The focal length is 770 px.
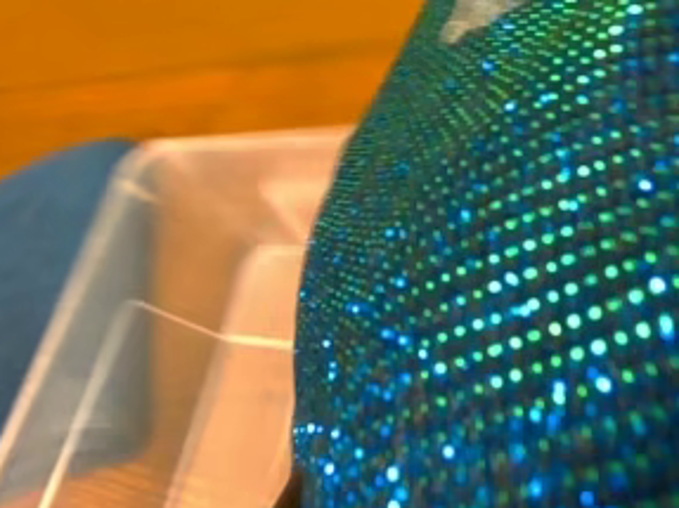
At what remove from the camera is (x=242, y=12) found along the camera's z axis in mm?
682

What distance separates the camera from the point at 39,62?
0.882 meters

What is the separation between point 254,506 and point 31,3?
0.550 meters

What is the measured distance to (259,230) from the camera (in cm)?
56.2

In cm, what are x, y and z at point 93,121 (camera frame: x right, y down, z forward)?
(-25.8, -14.1, 82.7)

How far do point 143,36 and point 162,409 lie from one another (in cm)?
39.3

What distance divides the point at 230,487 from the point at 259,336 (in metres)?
0.107

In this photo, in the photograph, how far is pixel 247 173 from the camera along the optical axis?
19.62 inches

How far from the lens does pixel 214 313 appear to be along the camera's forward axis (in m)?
0.587

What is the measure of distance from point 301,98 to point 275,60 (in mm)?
69

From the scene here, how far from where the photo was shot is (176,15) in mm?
718

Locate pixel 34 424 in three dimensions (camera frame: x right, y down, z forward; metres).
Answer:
(-0.174, 0.097, 0.466)

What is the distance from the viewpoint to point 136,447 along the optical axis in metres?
0.534

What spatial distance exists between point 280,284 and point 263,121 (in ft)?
0.587

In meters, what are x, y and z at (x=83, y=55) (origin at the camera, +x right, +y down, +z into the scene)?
(-0.273, -0.215, 0.835)

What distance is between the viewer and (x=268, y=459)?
0.525 meters

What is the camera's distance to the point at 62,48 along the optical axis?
2.754ft
